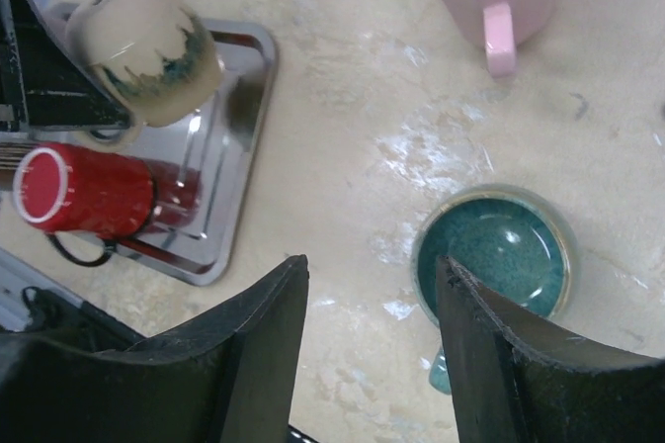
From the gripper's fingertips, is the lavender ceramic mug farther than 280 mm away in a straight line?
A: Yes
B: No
B
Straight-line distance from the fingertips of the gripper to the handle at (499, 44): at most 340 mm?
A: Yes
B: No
A
